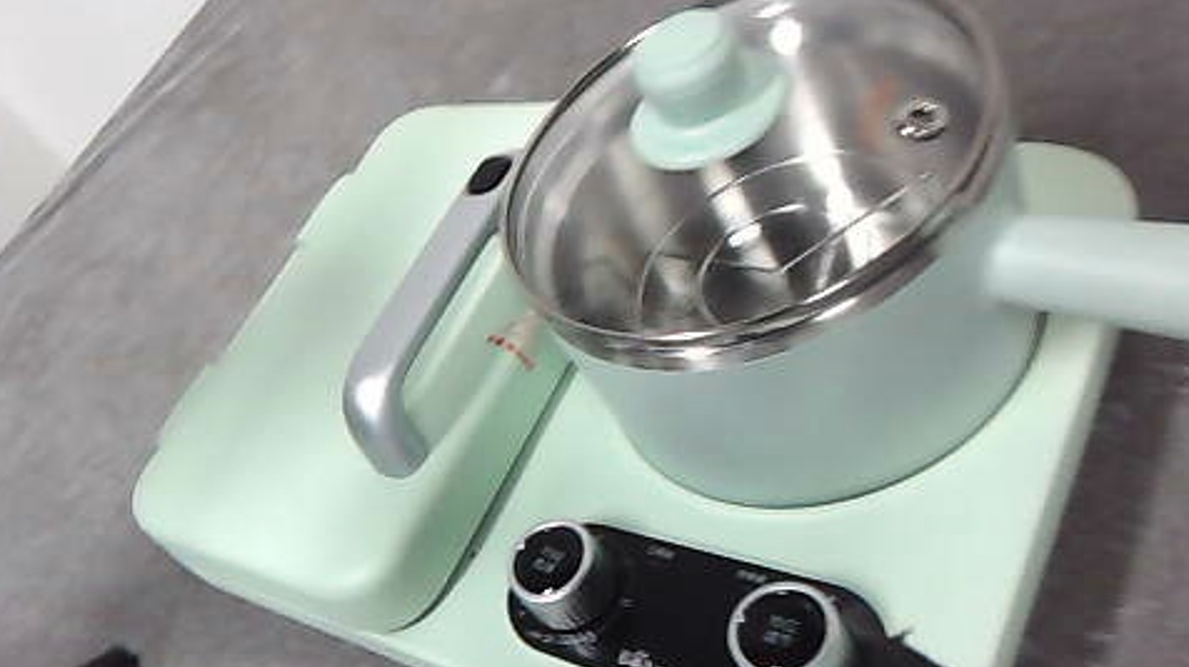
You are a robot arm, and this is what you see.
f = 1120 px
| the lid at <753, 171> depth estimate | 13.4in |
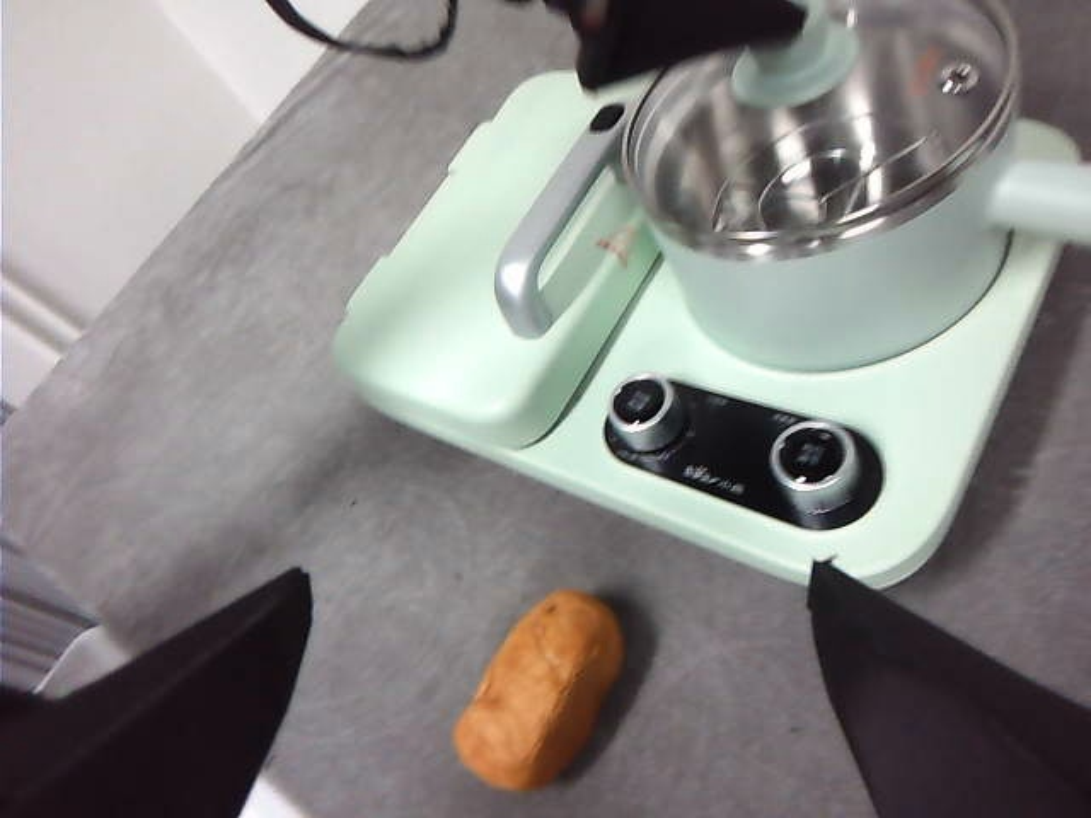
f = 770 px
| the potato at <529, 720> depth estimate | 13.2in |
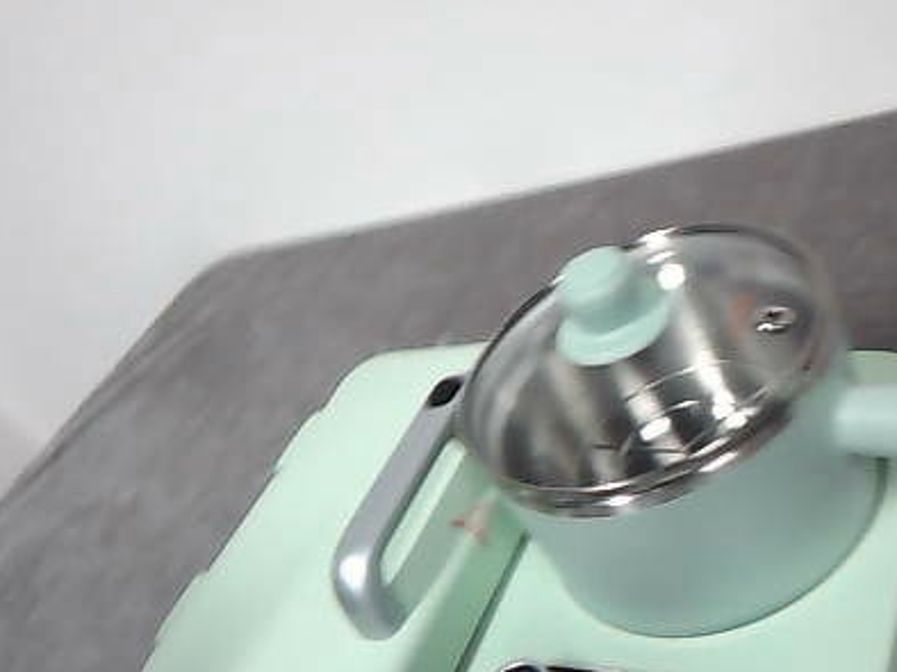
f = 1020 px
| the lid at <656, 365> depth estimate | 15.6in |
